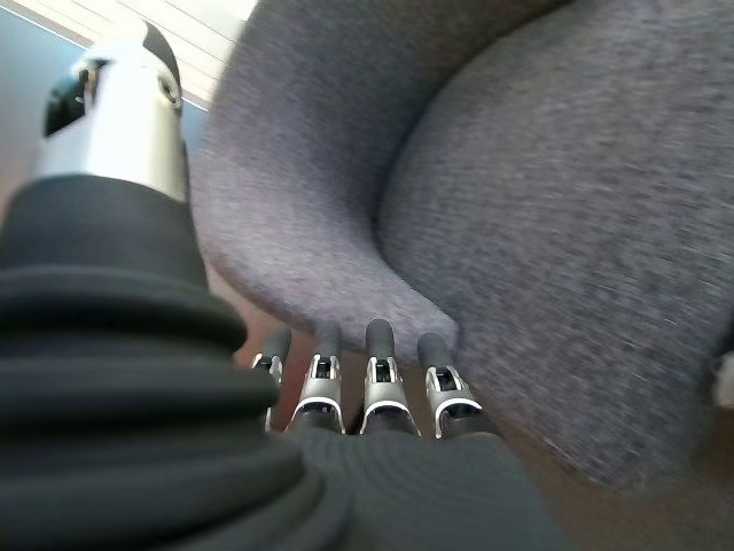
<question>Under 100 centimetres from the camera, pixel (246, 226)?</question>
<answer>yes</answer>
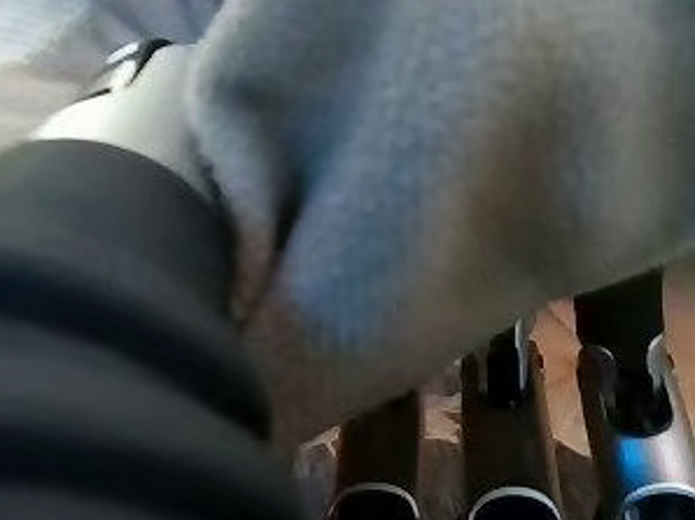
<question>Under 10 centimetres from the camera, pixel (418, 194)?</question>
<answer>yes</answer>
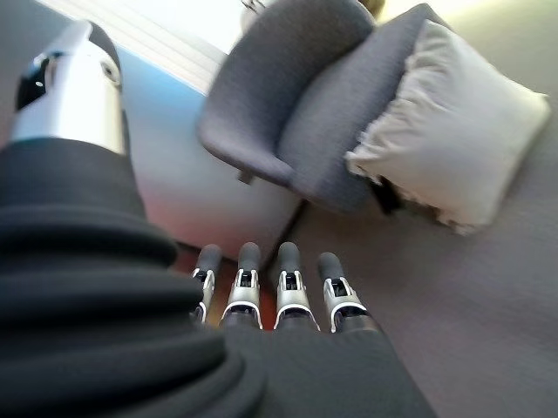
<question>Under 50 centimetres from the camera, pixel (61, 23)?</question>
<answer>no</answer>
